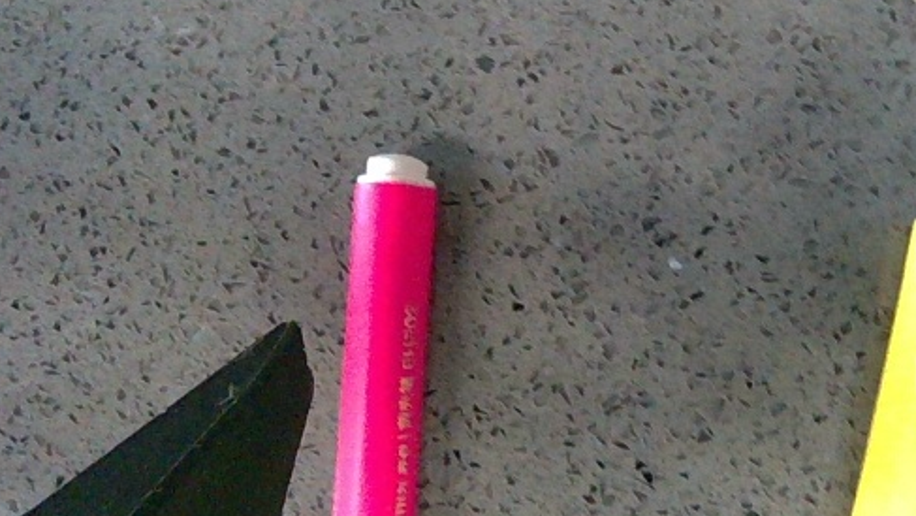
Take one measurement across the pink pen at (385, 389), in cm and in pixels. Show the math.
Real size: about 1.5 cm
Edge pixels: (340, 387), (421, 392)
Size in the image = sqrt((421 - 340)^2 + (392 - 387)^2) = 81 px
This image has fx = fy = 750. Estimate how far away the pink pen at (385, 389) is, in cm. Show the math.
Depth = focal length * real size / size in the image = 750 * 1.5 / 81 = 13.9 cm
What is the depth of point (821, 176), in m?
0.144
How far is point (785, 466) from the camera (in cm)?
13.7
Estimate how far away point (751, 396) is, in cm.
14.0
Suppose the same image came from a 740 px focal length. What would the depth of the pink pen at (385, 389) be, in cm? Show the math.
Depth = focal length * real size / size in the image = 740 * 1.5 / 81 = 13.7 cm
